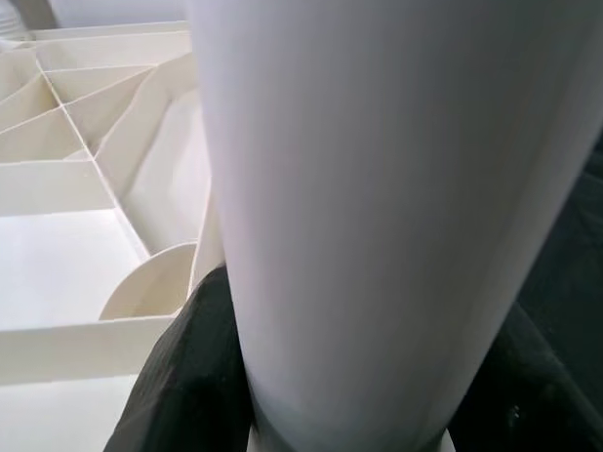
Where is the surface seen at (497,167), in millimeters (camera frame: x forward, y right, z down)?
(47, 24, -7)

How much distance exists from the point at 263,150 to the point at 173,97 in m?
0.34

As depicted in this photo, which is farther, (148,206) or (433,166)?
(148,206)

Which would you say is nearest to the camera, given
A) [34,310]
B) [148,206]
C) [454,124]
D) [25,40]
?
[454,124]

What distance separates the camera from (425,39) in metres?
0.04

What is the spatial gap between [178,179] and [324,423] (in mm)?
226

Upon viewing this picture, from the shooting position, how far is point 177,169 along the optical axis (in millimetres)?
266

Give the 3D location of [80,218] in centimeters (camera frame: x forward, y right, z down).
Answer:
(22.9, -13.0, -0.5)

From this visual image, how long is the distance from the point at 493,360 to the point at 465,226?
2.3 cm

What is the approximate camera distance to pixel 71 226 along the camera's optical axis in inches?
8.80

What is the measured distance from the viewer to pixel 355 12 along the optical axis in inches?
1.56

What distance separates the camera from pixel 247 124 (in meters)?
0.05

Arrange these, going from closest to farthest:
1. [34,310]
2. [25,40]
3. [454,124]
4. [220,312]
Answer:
1. [454,124]
2. [220,312]
3. [34,310]
4. [25,40]

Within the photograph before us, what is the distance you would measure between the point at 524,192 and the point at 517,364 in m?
0.03

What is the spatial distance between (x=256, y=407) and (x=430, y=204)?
41mm

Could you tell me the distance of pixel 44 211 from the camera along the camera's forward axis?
0.23 meters

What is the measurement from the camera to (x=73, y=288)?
0.18 m

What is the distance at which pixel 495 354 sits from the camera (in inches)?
2.33

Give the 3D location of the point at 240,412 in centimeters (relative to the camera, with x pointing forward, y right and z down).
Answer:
(6.0, -0.9, 2.8)

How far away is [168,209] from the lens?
228mm

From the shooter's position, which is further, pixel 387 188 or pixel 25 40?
pixel 25 40

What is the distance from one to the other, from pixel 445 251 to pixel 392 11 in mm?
30

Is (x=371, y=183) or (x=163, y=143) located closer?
(x=371, y=183)
